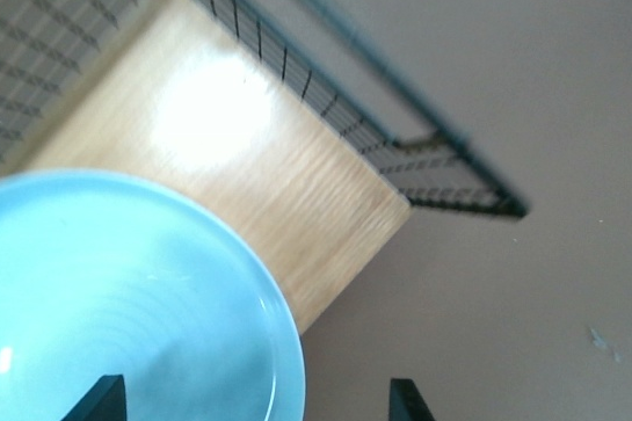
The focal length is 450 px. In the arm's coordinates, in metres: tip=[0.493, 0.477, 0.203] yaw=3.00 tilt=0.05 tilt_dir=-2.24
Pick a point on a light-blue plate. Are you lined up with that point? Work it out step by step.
Light-blue plate: pixel (68, 277)
Going straight down, the gripper lands at: (265, 348)
Gap right in the picture ≈ -0.088 m
Gap up in the picture ≈ 0.035 m
Picture right, in the arm's axes = (cos(yaw), sin(yaw)) = (cos(3.00), sin(3.00)) = (-0.990, 0.141)
Picture up, in the arm's axes = (-sin(yaw), cos(yaw)) = (-0.141, -0.990)
Move = gap right * picture right + gap up * picture up = -0.088 * (-0.990, 0.141) + 0.035 * (-0.141, -0.990) = (0.082, -0.047) m
New position = tip + move = (0.493, 0.477) + (0.082, -0.047) = (0.575, 0.430) m
Distance to move = sqrt(0.082^2 + (-0.047)^2) = 0.095 m
Lined up (within 0.02 m)? 0.095 >= 0.02, so no
